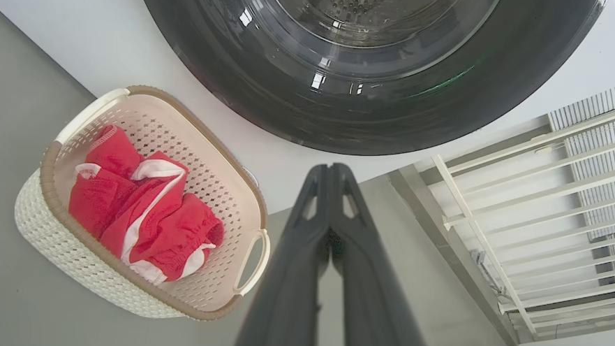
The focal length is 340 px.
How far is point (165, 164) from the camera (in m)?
0.480
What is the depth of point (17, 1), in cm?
43.4
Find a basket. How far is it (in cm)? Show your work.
Position in the image: (142, 109)
Endpoints: (88, 288), (217, 140)
Size in the image = sqrt((217 - 88)**2 + (288 - 140)**2) = 196 px
Physical size ~ 25.8 cm
Distance from the camera = focal length * physical size / size in the image = 340 * 25.8 / 196 = 44.8 cm
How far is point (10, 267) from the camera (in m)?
0.379
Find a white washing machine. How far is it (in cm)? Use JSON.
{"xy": [371, 15], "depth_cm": 45.3}
